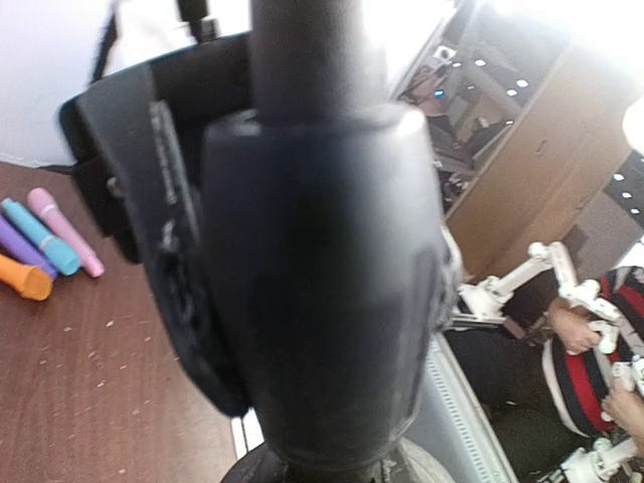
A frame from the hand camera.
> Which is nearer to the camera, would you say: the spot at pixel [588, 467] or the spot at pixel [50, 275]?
The nearer one is the spot at pixel [50, 275].
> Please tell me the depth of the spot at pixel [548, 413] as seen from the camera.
Somewhere near 0.741m.
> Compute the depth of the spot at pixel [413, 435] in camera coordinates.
Somewhere near 0.559m.
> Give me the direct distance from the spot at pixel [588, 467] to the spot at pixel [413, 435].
~0.527m
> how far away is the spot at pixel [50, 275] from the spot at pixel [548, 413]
Straight line: 1.169m.
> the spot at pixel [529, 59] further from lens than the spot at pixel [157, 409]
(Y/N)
Y.
